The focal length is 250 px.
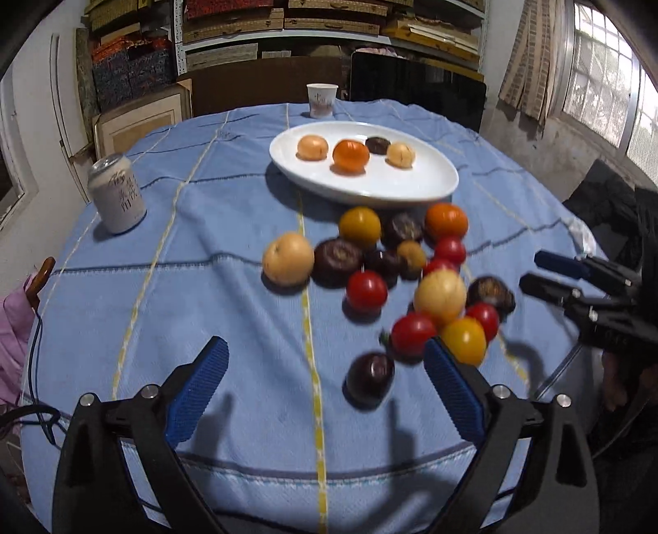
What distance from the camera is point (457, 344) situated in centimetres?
13.8

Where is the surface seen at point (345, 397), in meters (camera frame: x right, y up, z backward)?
(0.012, -0.078, -0.143)

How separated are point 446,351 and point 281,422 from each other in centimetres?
10.2

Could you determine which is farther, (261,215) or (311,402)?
(261,215)

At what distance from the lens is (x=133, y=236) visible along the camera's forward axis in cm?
23.4

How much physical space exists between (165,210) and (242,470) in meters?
0.293

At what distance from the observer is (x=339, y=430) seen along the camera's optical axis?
0.421ft

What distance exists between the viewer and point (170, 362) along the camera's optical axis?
5.80 inches

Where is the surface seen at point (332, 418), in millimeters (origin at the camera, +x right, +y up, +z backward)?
(5, -88, -133)

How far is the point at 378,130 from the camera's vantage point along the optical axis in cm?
38.8

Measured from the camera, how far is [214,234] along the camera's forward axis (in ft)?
0.741

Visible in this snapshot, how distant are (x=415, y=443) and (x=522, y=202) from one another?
0.412 m

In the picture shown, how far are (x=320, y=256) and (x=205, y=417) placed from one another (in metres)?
0.145

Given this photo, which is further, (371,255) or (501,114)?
(501,114)

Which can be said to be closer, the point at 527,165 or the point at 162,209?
the point at 162,209

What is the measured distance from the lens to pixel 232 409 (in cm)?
13.2

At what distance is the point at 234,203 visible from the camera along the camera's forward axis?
273 millimetres

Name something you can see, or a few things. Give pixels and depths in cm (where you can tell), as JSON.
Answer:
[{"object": "pink umbrella", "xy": [12, 329]}, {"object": "paper cup", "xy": [322, 100], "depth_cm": 48.2}, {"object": "drink can", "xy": [117, 195], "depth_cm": 20.6}, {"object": "white plate", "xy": [370, 185], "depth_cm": 29.6}, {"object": "dark plum", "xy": [370, 376], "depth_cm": 12.8}]
